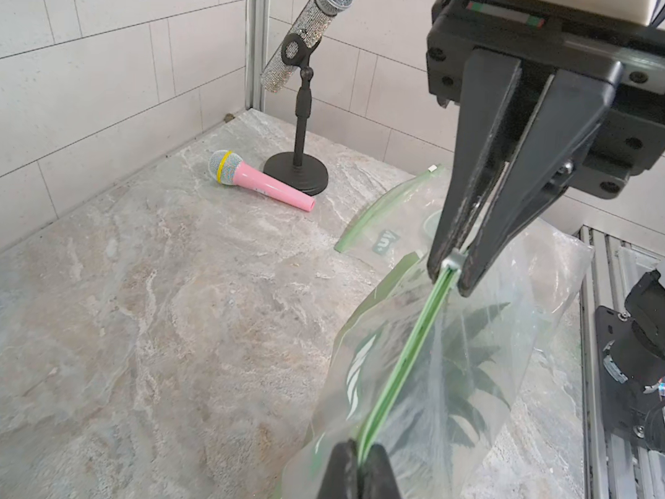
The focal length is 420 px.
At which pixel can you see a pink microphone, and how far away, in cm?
(259, 184), 66.4 cm

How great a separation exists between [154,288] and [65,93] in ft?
0.847

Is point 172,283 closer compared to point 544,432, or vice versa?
point 544,432

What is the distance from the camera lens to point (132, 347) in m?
0.466

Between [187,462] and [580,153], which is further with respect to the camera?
[187,462]

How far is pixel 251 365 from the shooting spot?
0.472 m

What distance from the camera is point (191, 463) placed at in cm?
39.6

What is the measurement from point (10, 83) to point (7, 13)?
0.069m

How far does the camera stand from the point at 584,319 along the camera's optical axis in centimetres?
59.0

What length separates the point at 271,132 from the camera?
0.827 metres

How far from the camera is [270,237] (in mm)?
615

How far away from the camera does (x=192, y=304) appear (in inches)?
20.29

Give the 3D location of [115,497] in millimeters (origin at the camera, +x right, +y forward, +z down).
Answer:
(-177, 371, 190)

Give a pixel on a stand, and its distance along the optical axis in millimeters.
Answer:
(301, 46), 585 millimeters

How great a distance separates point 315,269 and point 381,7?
46.9 centimetres

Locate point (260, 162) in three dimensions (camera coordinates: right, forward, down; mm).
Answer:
(-126, 743, -146)

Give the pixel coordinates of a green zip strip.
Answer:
(404, 360)

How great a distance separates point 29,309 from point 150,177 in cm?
25.7

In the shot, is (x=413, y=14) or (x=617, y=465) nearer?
(x=617, y=465)

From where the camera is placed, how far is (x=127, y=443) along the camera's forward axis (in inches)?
15.76
